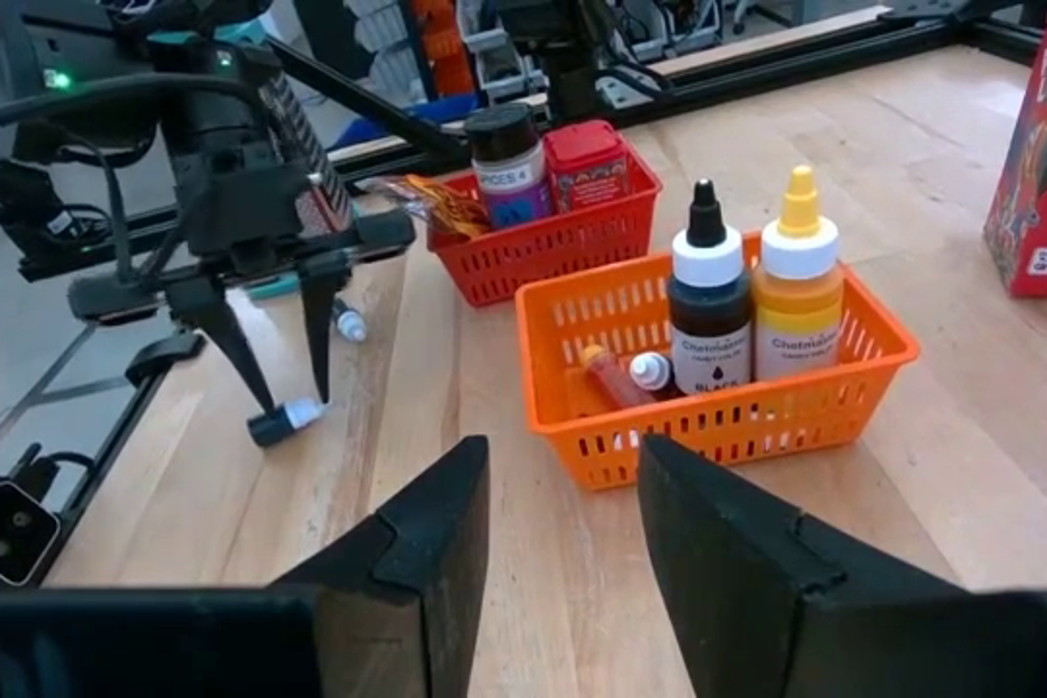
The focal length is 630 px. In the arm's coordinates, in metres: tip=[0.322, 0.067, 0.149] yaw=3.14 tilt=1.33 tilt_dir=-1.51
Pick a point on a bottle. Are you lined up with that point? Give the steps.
Bottle: at (280, 415)
Going straight down, the gripper lands: below the picture
Error right in the picture ≈ -0.179 m
Error up in the picture ≈ 0.201 m
Picture right, in the arm's axes = (cos(yaw), sin(yaw)) = (cos(3.14), sin(3.14)) = (-1.000, 0.002)
Picture up, in the arm's axes = (-sin(yaw), cos(yaw)) = (-0.002, -1.000)
Move = error right × picture right + error up × picture up = -0.179 × (-1.000, 0.002) + 0.201 × (-0.002, -1.000) = (0.179, -0.201) m
New position = tip + move = (0.322, 0.067) + (0.179, -0.201) = (0.501, -0.134) m
Length of the move = √(0.179² + (-0.201)²) = 0.269 m
Lined up (within 0.02 m)? 0.269 ≥ 0.02, so no
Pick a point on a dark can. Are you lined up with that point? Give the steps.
Dark can: at (503, 163)
Going straight down, the gripper lands: below the picture
Error right in the picture ≈ -0.023 m
Error up in the picture ≈ 0.312 m
Picture right, in the arm's axes = (cos(yaw), sin(yaw)) = (cos(3.14), sin(3.14)) = (-1.000, 0.002)
Picture up, in the arm's axes = (-sin(yaw), cos(yaw)) = (-0.002, -1.000)
Move = error right × picture right + error up × picture up = -0.023 × (-1.000, 0.002) + 0.312 × (-0.002, -1.000) = (0.022, -0.312) m
New position = tip + move = (0.322, 0.067) + (0.022, -0.312) = (0.344, -0.245) m
Length of the move = √(0.022² + (-0.312)²) = 0.313 m
Lined up (within 0.02 m)? 0.313 ≥ 0.02, so no
